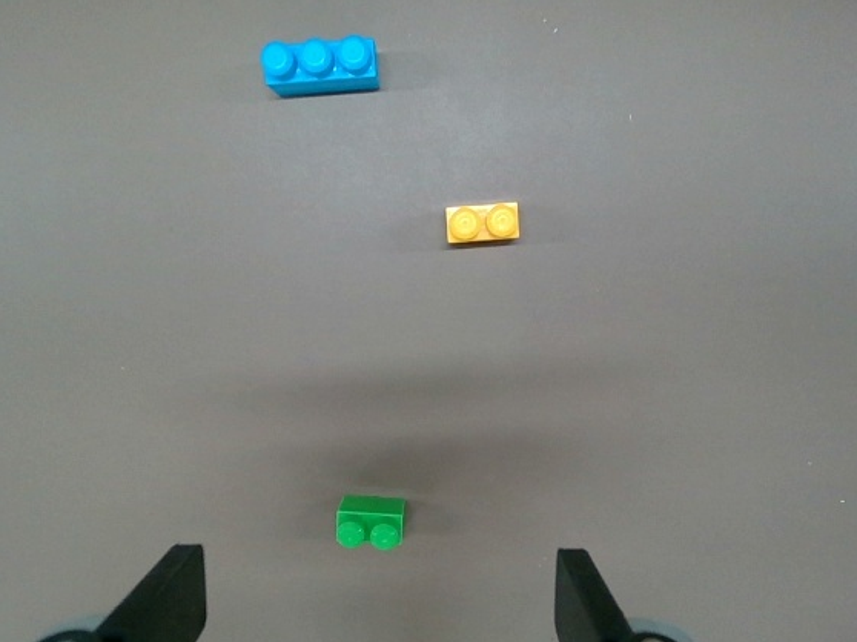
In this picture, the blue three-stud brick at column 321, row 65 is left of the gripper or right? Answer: left
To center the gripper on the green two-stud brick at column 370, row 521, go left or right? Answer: left
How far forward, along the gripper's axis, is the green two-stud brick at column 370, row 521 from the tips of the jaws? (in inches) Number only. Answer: 15.5
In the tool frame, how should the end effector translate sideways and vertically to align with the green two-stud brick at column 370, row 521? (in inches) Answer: 1.5 left, then 6.0 down
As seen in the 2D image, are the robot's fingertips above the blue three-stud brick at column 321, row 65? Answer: no
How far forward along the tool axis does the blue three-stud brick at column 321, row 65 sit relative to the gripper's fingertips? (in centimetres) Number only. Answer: 34.9
